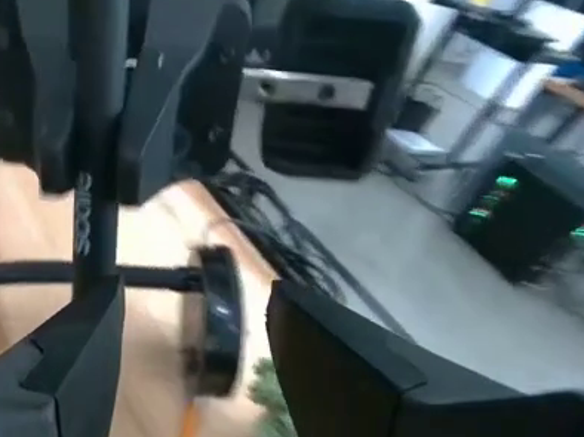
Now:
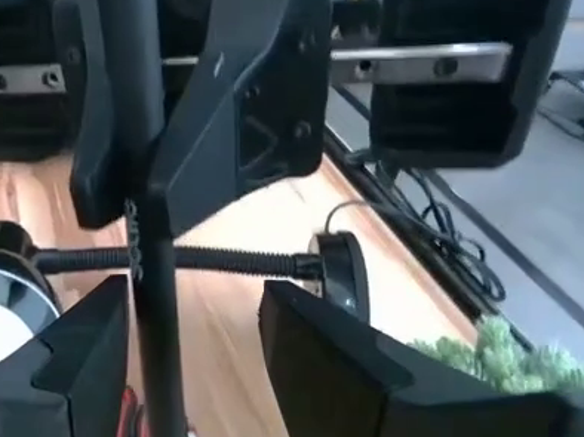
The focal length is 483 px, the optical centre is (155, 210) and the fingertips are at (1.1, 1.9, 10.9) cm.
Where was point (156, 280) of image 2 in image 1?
[98, 257]
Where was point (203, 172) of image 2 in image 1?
[157, 151]
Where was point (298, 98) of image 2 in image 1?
[214, 105]
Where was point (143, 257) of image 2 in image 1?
[91, 230]
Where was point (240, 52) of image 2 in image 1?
[178, 52]
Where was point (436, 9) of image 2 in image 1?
[320, 45]
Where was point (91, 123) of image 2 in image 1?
[48, 97]
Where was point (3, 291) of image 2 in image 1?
out of view
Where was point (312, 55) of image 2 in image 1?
[230, 67]
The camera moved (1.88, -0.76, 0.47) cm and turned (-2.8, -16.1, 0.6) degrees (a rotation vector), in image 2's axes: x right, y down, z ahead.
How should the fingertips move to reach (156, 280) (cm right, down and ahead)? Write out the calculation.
Same point in image 1: (98, 257)
Lens distortion: small
Without the rotation = (98, 257) rotated by (2.8, 16.1, -0.6) degrees = (235, 233)
Parallax in x = 235 - 156 = 79 px
Pixels from centre = 235 - 155 = 80 px
Depth = (focal length * move right - pixels from centre * move ahead) / parallax = (483 * 1.88 - 80 * 0.47) / 79 = (908.04 - 37.6) / 79 = 870.44 / 79 = 11.0 cm
Right of the camera = (x - centre x) * depth / focal length = (156 - 155) * 11.0 / 483 = 0.0 cm
Down from the camera = (y - centre y) * depth / focal length = (280 - 210) * 11.0 / 483 = 1.6 cm
From the fingertips = (right, down, depth) - fingertips = (0.0, 1.6, 11.0) - (1.1, 1.9, 10.9) = (-1.1, -0.3, 0.1) cm
Is that point where the fingertips would close? yes
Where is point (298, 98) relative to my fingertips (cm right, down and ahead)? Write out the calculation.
Same point in image 1: (214, 105)
Lens distortion: small
Without the rotation = (214, 105) rotated by (2.8, 16.1, -0.6) degrees = (361, 69)
Parallax in x = 361 - 298 = 63 px
Pixels from centre = 361 - 155 = 206 px
Depth = (focal length * move right - pixels from centre * move ahead) / parallax = (483 * 1.88 - 206 * 0.47) / 63 = (908.04 - 96.82) / 63 = 811.22 / 63 = 12.9 cm
Right of the camera = (x - centre x) * depth / focal length = (298 - 155) * 12.9 / 483 = 3.8 cm
Down from the camera = (y - centre y) * depth / focal length = (98 - 210) * 12.9 / 483 = -3.0 cm
From the fingertips = (right, down, depth) - fingertips = (3.8, -3.0, 12.9) - (1.1, 1.9, 10.9) = (2.7, -4.9, 2.0) cm
Is that point where the fingertips would close? no
